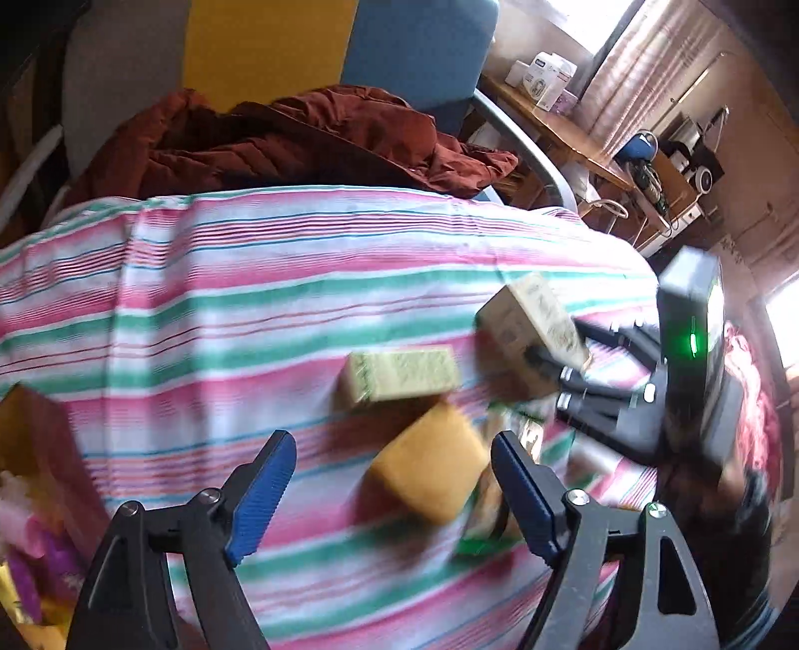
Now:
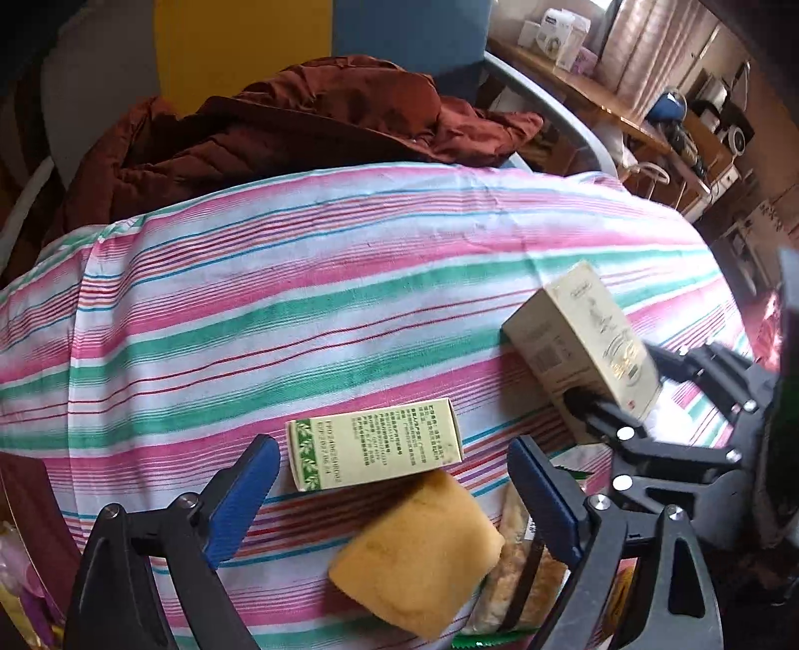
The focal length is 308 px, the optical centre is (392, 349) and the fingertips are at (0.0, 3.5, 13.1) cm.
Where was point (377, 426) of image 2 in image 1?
[406, 361]
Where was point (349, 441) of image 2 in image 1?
[389, 368]
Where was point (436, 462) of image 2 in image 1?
[443, 388]
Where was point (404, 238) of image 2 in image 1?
[413, 246]
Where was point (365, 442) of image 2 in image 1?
[399, 370]
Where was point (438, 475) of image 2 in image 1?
[442, 401]
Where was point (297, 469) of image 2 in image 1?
[354, 385]
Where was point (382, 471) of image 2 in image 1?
[411, 390]
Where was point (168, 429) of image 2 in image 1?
[229, 367]
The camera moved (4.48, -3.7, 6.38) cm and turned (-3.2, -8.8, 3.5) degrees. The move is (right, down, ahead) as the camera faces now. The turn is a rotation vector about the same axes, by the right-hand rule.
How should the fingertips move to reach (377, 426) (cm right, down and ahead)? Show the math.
Same point in image 1: (406, 361)
Lens distortion: small
Corrected for the turn = (406, 361) rotated by (3.2, 8.8, -3.5) degrees = (454, 341)
Disparity in y = 341 - 426 = -85 px
Pixels from centre = 341 - 349 = -8 px
Depth = (focal length · move down - pixels from centre · move ahead) / disparity = (308 · (-3.7) - (-8) · 6.38) / (-85) = (-1139.6 - (-51.04)) / (-85) = -1088.56 / (-85) = 12.8 cm
Right of the camera = (x - centre x) · depth / focal length = (377 - 392) · 12.8 / 308 = -0.6 cm
Down from the camera = (y - centre y) · depth / focal length = (426 - 349) · 12.8 / 308 = 3.2 cm
From the fingertips = (right, down, depth) - fingertips = (-0.6, 3.2, 12.8) - (0.0, 3.5, 13.1) = (-0.6, -0.3, -0.3) cm
Between the fingers? yes
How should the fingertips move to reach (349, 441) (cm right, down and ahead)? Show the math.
Same point in image 1: (389, 368)
Lens distortion: small
Corrected for the turn = (389, 368) rotated by (3.2, 8.8, -3.5) degrees = (437, 350)
Disparity in y = 350 - 441 = -91 px
Pixels from centre = 350 - 349 = 1 px
Depth = (focal length · move down - pixels from centre · move ahead) / disparity = (308 · (-3.7) - 1 · 6.38) / (-91) = (-1139.6 - 6.38) / (-91) = -1145.98 / (-91) = 12.6 cm
Right of the camera = (x - centre x) · depth / focal length = (349 - 392) · 12.6 / 308 = -1.8 cm
Down from the camera = (y - centre y) · depth / focal length = (441 - 349) · 12.6 / 308 = 3.8 cm
From the fingertips = (right, down, depth) - fingertips = (-1.8, 3.8, 12.6) - (0.0, 3.5, 13.1) = (-1.8, 0.3, -0.5) cm
Between the fingers? yes
